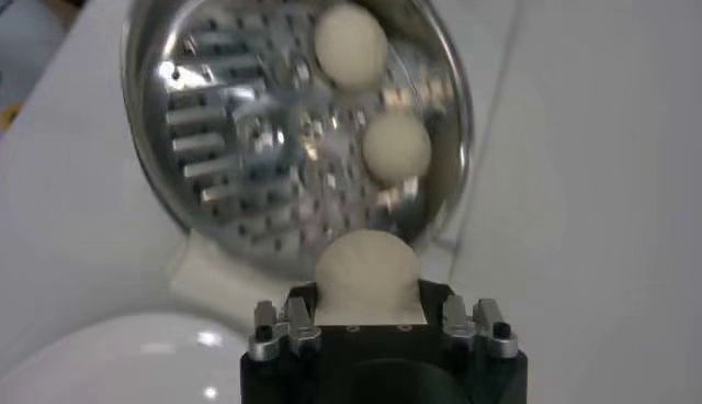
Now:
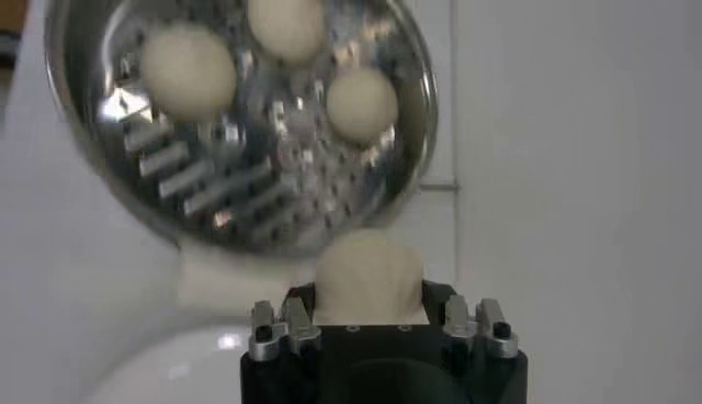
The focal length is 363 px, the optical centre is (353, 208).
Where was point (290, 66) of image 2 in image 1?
[339, 91]
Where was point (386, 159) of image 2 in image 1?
[403, 207]
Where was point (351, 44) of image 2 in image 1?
[402, 90]
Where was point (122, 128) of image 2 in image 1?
[167, 101]
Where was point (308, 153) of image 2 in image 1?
[332, 177]
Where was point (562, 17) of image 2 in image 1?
[599, 120]
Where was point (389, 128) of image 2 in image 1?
[413, 181]
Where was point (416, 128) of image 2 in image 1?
[441, 187]
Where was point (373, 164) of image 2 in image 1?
[389, 206]
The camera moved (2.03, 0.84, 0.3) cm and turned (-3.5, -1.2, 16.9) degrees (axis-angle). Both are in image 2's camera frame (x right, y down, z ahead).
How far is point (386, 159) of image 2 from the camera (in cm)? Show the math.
Match in image 1: (403, 207)
Lens distortion: small
With the camera's turn undone = (403, 207) rotated by (3.5, 1.2, -16.9) degrees = (405, 169)
Parallax in x = 405 - 386 = 19 px
Pixels from centre = 405 - 353 = 52 px
Depth = (focal length * move right - pixels from centre * move ahead) / parallax = (363 * 2.03 - 52 * 0.3) / 19 = (736.89 - 15.6) / 19 = 721.29 / 19 = 38.0 cm
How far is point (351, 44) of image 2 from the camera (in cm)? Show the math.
Match in image 1: (402, 90)
Lens distortion: small
With the camera's turn undone = (402, 90) rotated by (3.5, 1.2, -16.9) degrees = (370, 54)
Parallax in x = 370 - 351 = 19 px
Pixels from centre = 370 - 353 = 17 px
Depth = (focal length * move right - pixels from centre * move ahead) / parallax = (363 * 2.03 - 17 * 0.3) / 19 = (736.89 - 5.1) / 19 = 731.79 / 19 = 38.5 cm
